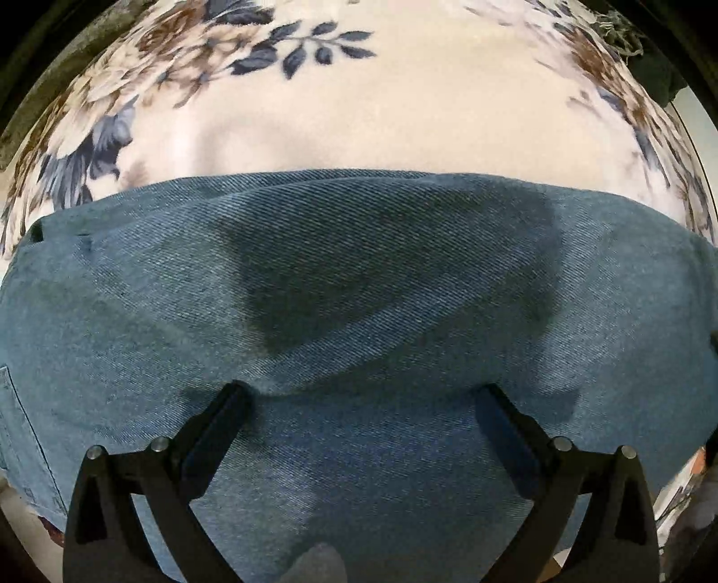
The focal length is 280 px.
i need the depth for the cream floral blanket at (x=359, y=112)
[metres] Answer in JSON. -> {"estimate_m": 0.084}
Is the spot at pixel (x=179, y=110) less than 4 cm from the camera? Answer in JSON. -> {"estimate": false}
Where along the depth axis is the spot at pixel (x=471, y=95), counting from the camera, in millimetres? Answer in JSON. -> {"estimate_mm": 86}
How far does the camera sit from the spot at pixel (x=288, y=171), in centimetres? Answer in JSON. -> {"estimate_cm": 8.4}
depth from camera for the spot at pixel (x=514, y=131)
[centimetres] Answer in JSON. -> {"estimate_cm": 8.6}
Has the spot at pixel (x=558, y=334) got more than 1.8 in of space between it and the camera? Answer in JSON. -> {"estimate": true}
